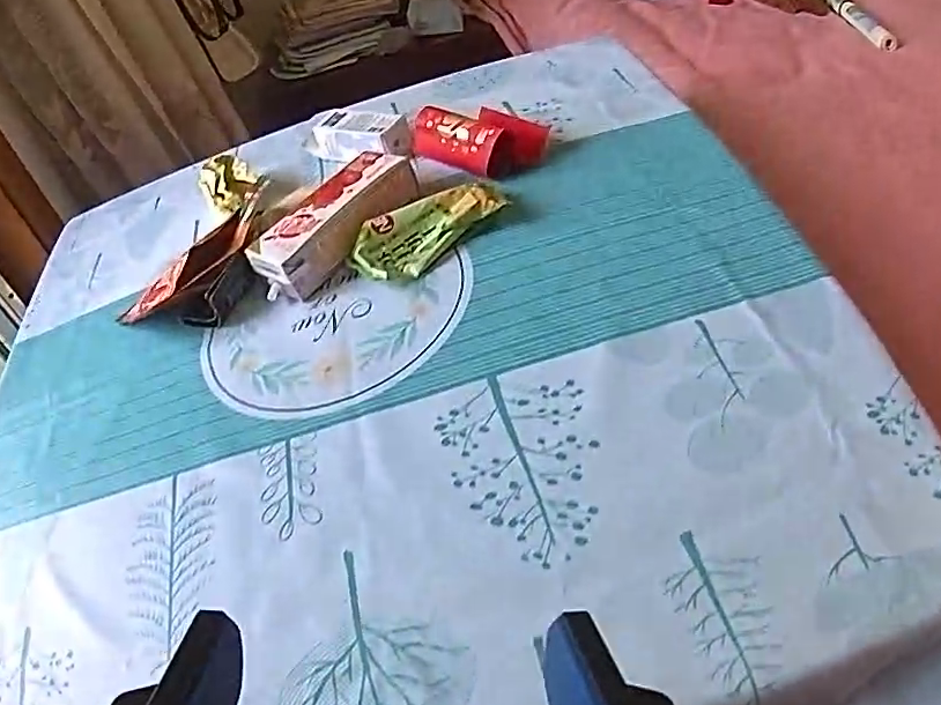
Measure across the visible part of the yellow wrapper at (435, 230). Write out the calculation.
Actual size ≈ 12.0 cm
Opposite edges: (353, 265), (508, 200)
Apparent size = √((508 − 353)² + (265 − 200)²) = 168 px
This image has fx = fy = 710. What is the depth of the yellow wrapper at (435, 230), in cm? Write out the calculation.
Distance = focal length × actual size / apparent size = 710 × 12.0 / 168 = 50.7 cm
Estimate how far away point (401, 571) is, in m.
0.354
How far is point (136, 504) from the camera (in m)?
0.443
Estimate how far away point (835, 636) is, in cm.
26.1
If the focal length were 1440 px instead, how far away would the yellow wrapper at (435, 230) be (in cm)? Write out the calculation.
Distance = focal length × actual size / apparent size = 1440 × 12.0 / 168 = 102.9 cm
